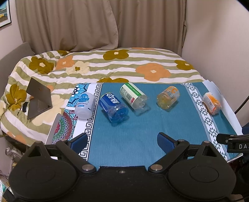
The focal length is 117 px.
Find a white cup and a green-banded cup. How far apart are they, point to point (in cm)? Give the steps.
White cup: pixel (85, 105), depth ≈ 34.8 cm
Green-banded cup: pixel (133, 97), depth ≈ 36.9 cm
Difference in the image plane ≈ 15.4 cm
Depth difference = 36.9 - 34.8 = 2.1 cm
Straight-line distance = √(difference in the image plane² + depth difference²) = √(15.4² + 2.1²) = 15.5 cm
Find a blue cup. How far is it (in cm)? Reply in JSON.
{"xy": [113, 107], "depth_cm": 33.7}
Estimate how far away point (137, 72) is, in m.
0.904
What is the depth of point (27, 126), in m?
0.595
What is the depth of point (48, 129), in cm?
59.4
